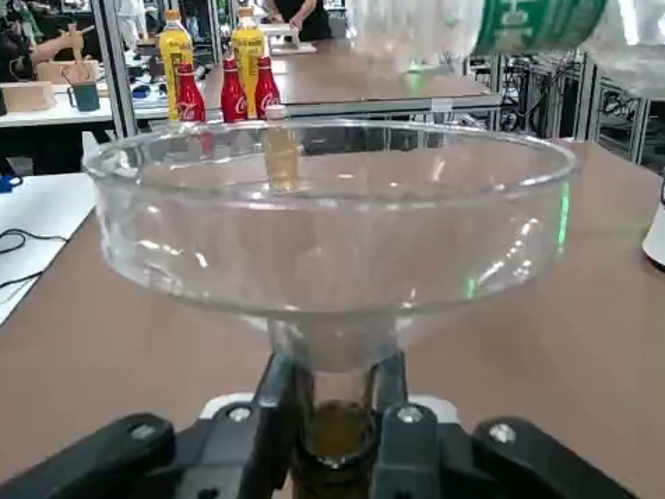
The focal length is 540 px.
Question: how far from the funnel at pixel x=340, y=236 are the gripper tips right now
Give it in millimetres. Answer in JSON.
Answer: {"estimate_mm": 70}

